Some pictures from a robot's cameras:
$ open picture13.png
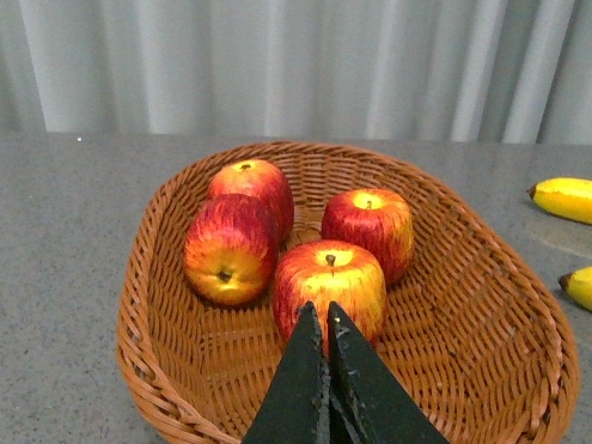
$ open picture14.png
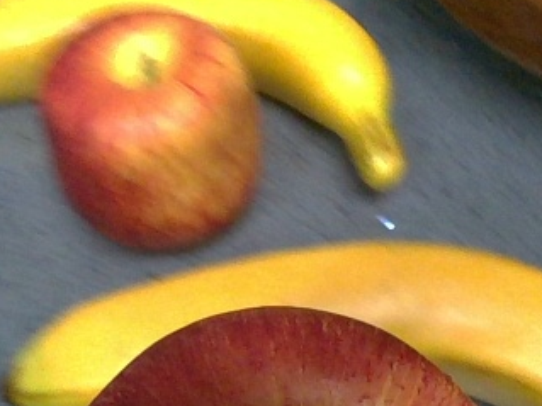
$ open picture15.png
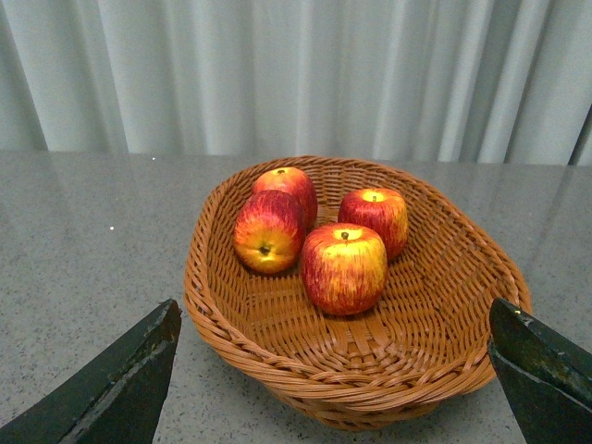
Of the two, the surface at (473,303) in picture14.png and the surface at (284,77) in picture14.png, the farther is the surface at (284,77) in picture14.png.
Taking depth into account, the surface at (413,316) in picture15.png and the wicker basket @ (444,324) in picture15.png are 2.4 centimeters apart.
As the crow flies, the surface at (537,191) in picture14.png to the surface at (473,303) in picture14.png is 8.7 centimeters.
